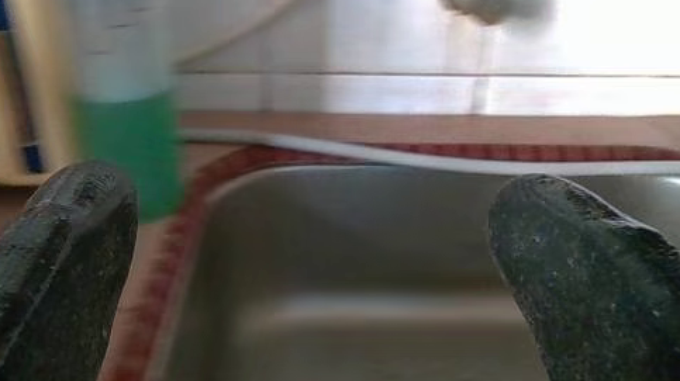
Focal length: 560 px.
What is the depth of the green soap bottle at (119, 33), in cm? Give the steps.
True size ≈ 5.1 cm
Edge pixels: (73, 40), (165, 27)
Apparent size = √((165 - 73)² + (40 - 27)²) = 93 px
Depth = focal length × true size / apparent size = 560 × 5.1 / 93 = 30.7 cm
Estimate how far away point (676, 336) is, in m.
0.062
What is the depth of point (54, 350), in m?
0.068
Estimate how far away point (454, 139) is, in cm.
46.5
